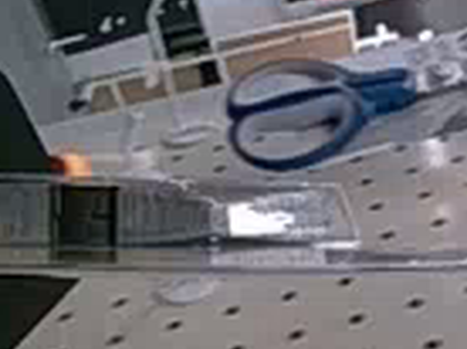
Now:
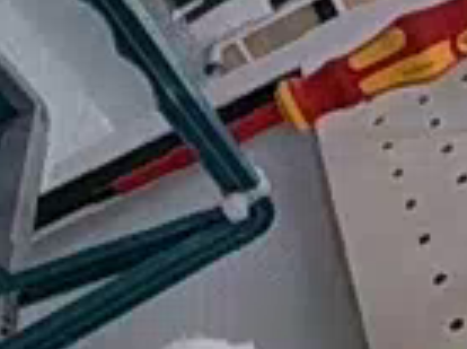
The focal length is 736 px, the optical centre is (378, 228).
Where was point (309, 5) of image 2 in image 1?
[193, 66]
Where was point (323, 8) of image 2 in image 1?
[208, 72]
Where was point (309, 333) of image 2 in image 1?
out of view
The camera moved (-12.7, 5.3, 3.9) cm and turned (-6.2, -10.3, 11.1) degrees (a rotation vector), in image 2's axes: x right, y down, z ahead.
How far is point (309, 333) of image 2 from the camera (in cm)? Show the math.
In image 1: out of view, so can't triangulate
Depth ≈ 38.1 cm
